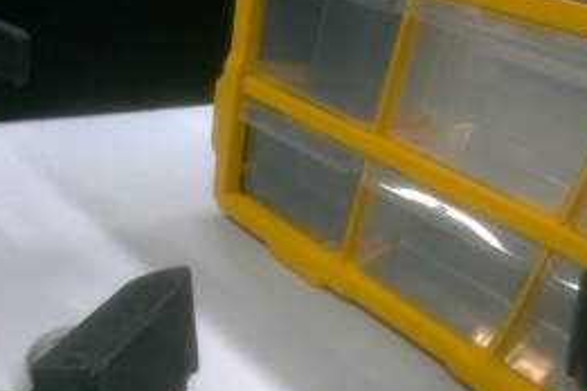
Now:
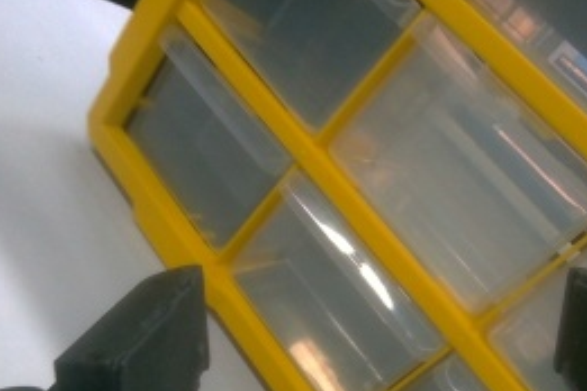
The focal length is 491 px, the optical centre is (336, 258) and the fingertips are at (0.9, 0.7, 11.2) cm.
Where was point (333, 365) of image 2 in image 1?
[465, 307]
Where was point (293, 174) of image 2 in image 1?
[368, 166]
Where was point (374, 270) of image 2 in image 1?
[462, 214]
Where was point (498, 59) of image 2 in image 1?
out of view
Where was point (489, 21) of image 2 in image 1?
out of view
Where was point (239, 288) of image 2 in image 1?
[368, 275]
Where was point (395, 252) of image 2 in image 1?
[471, 191]
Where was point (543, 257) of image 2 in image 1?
out of view
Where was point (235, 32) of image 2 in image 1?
[289, 82]
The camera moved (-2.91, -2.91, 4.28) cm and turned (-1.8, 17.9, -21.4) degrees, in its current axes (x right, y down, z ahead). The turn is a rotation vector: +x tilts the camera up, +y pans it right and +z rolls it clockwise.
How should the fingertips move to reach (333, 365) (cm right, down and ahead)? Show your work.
In image 1: (465, 307)
Lens distortion: small
Corrected for the turn = (465, 307) rotated by (1.8, -17.9, 21.4) degrees = (289, 305)
Parallax in y = 305 - 365 = -60 px
Pixels from centre = 305 - 258 = 47 px
Depth = (focal length * move down - pixels from centre * move ahead) / parallax = (491 * (-2.91) - 47 * 4.28) / (-60) = (-1428.81 - 201.16) / (-60) = -1629.97 / (-60) = 27.2 cm
Right of the camera = (x - centre x) * depth / focal length = (333 - 336) * 27.2 / 491 = -0.2 cm
Down from the camera = (y - centre y) * depth / focal length = (365 - 258) * 27.2 / 491 = 5.9 cm
From the fingertips = (right, down, depth) - fingertips = (-0.2, 5.9, 27.2) - (0.9, 0.7, 11.2) = (-1.1, 5.2, 16.0) cm
Is that point where the fingertips would close? no
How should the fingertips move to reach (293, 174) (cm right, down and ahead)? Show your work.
In image 1: (368, 166)
Lens distortion: small
Corrected for the turn = (368, 166) rotated by (1.8, -17.9, 21.4) degrees = (251, 138)
Parallax in x = 251 - 293 = -42 px
Pixels from centre = 251 - 336 = -85 px
Depth = (focal length * move right - pixels from centre * move ahead) / parallax = (491 * (-2.91) - (-85) * 4.28) / (-42) = (-1428.81 - (-363.8)) / (-42) = -1065.01 / (-42) = 25.4 cm
Right of the camera = (x - centre x) * depth / focal length = (293 - 336) * 25.4 / 491 = -2.2 cm
Down from the camera = (y - centre y) * depth / focal length = (174 - 258) * 25.4 / 491 = -4.3 cm
From the fingertips = (right, down, depth) - fingertips = (-2.2, -4.3, 25.4) - (0.9, 0.7, 11.2) = (-3.1, -5.0, 14.2) cm
Is that point where the fingertips would close? no
